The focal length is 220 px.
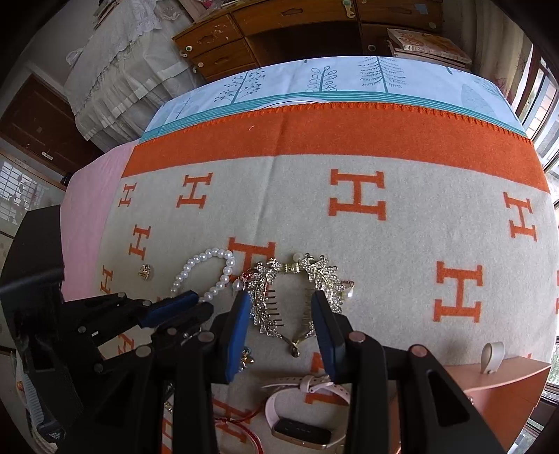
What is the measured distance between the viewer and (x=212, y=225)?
0.200 meters

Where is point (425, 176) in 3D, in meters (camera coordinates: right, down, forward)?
(0.122, -0.054, 0.144)

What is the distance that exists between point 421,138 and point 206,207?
22.5 centimetres

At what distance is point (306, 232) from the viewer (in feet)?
0.545

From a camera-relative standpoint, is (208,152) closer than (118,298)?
No

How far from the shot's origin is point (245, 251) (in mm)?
180

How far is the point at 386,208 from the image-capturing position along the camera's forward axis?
14.9cm

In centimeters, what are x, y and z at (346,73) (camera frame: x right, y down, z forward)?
(8.6, -21.8, 20.6)

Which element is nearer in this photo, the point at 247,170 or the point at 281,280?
the point at 281,280

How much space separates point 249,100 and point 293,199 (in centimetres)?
17.8

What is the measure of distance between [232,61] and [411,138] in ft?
3.442

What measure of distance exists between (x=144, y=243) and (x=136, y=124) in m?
1.461

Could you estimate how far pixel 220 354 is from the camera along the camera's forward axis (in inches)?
2.77

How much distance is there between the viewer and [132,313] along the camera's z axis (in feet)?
0.428

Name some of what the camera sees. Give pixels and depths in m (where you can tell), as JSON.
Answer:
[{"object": "strand", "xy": [210, 276]}, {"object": "rhinestone leaf hair comb", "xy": [297, 290], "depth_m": 0.156}]

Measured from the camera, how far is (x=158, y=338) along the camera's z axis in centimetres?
12.0

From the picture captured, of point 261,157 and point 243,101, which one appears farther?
point 243,101

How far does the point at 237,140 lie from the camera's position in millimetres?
223
